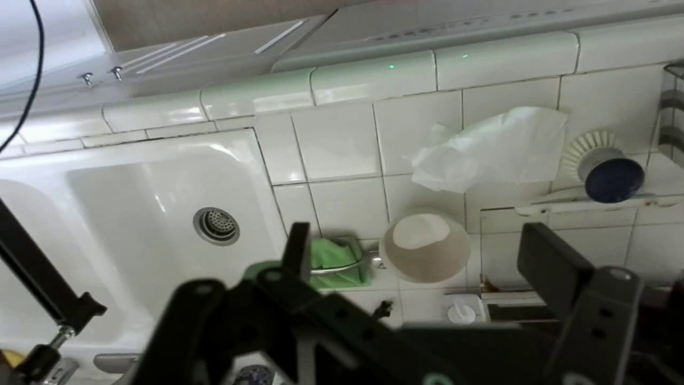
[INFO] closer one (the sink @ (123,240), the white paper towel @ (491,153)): The white paper towel
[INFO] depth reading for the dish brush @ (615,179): 437 mm
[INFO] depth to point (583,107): 475 mm
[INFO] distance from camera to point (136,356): 896 mm
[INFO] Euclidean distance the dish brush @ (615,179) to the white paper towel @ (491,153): 135 mm
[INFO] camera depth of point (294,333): 98 mm
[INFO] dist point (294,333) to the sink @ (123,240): 837 mm
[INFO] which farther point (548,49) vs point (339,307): Point (548,49)
